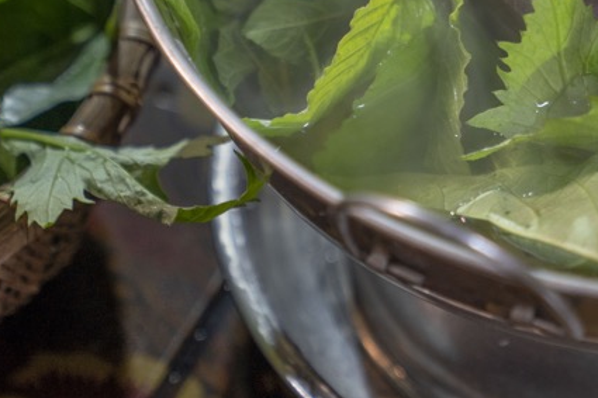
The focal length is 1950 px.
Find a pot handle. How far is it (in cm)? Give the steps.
Location: (465, 241)
Edge pixels: (344, 199), (583, 325)
Apparent size = sqrt((583 - 344)^2 + (325 - 199)^2) = 270 px
Physical size: about 5.9 cm
Distance from the camera = focal length * physical size / apparent size = 1950 * 5.9 / 270 = 42.6 cm
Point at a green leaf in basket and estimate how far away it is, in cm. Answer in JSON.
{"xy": [106, 177], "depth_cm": 52.6}
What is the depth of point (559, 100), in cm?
49.3
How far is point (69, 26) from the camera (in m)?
0.605
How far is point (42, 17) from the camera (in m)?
0.596
